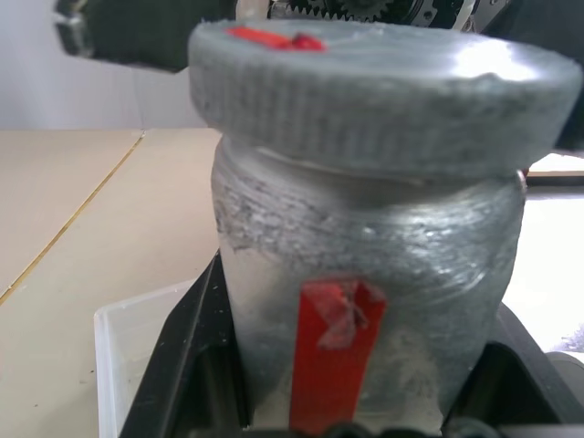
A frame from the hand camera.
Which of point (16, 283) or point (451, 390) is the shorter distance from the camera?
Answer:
Point (451, 390).
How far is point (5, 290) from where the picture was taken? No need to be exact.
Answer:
29 centimeters.
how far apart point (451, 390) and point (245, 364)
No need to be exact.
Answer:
4 centimeters.
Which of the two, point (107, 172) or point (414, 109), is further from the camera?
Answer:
Point (107, 172).
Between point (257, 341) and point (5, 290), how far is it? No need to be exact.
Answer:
33 centimeters.
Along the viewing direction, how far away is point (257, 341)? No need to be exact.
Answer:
6 centimeters.
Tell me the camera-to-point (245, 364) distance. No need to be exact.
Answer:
6 centimeters.
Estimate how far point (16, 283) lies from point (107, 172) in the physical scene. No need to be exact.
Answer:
21 centimeters.
